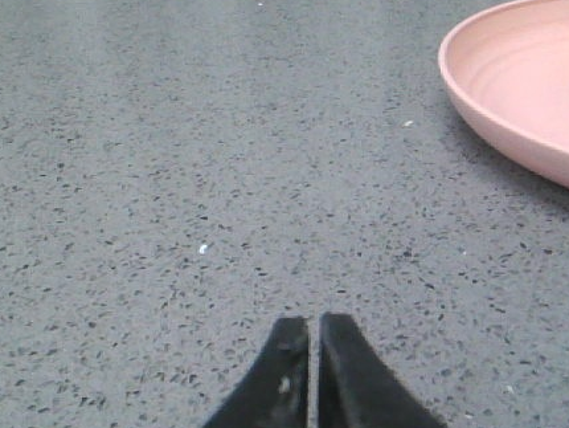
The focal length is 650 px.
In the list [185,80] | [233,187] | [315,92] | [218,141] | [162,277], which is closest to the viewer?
[162,277]

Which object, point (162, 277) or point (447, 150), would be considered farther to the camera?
point (447, 150)

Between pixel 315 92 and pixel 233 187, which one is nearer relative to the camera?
pixel 233 187

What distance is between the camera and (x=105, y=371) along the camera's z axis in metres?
0.182

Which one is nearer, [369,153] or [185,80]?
[369,153]

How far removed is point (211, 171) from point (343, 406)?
7.65 inches

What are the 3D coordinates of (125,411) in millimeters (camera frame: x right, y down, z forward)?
(-41, 51, 171)

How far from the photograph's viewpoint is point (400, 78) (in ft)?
1.095

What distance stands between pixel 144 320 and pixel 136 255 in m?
0.033

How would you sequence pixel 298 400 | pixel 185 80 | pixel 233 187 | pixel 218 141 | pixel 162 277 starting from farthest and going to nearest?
1. pixel 185 80
2. pixel 218 141
3. pixel 233 187
4. pixel 162 277
5. pixel 298 400

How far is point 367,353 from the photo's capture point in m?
0.096

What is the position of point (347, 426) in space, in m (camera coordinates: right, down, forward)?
(0.007, 0.025, 0.077)

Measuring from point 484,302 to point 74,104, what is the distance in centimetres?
22.9

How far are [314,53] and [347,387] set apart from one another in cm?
30.8

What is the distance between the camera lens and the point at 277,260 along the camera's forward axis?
217mm

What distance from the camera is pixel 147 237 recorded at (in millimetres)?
233

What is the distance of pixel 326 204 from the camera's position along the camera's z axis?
0.796 ft

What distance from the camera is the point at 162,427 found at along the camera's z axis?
16.6 centimetres

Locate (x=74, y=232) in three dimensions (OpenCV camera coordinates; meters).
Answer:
(-0.075, 0.007, 0.238)

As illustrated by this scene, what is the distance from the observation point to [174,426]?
0.166 metres

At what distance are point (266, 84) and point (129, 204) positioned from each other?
11.9cm

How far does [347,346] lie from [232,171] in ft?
0.576

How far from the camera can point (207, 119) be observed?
0.307m
